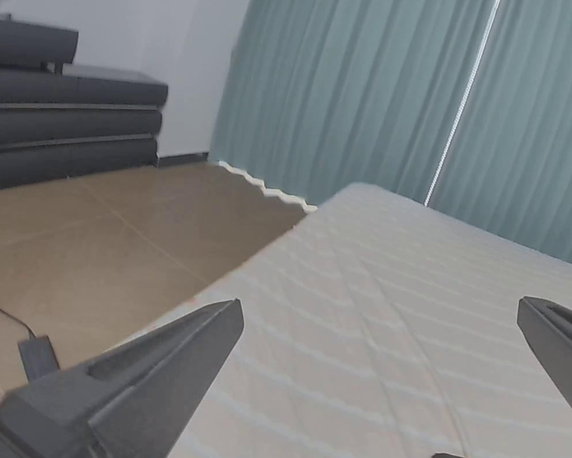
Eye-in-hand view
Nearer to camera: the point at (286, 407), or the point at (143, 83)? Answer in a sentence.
The point at (286, 407) is nearer.
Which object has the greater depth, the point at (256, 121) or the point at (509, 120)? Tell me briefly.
The point at (256, 121), I'd say.
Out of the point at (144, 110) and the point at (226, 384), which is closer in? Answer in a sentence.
The nearer one is the point at (226, 384).
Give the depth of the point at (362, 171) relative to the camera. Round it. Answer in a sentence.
That's 1.8 meters.
